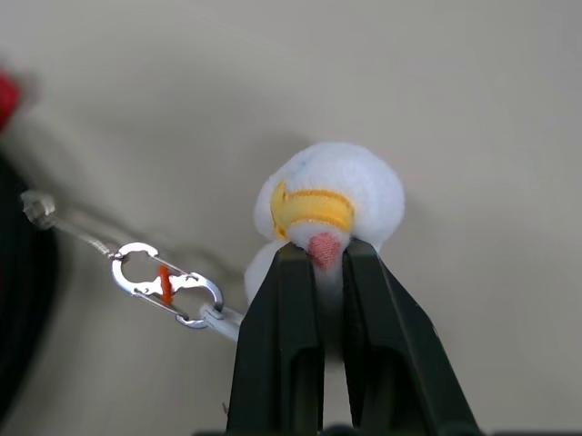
Taking depth into account, what's the distance between the silver carabiner near (168, 282) and the surface at (367, 169) in cm? Answer in JSON.
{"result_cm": 8}
Taking depth into account, what's the distance between the surface at (392, 227) and the surface at (120, 234) in cm? Answer in JSON.
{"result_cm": 9}
Taking depth into account, what's the distance between the surface at (83, 158) and the surface at (191, 259) in cm? Answer in JSON.
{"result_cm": 6}
Taking depth into account, what's the distance between the surface at (55, 161) and the surface at (160, 275) in cm? Answer in JSON.
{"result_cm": 6}
In this picture, how far from the camera is the silver carabiner near (168, 282) in cm? Answer in JSON.
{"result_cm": 12}
Checking: how far is the surface at (367, 169) from my camera right now in cm? Answer in JSON.
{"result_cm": 9}
From this vantage point, how far off is the surface at (55, 161) in cm? Answer in JSON.
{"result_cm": 14}
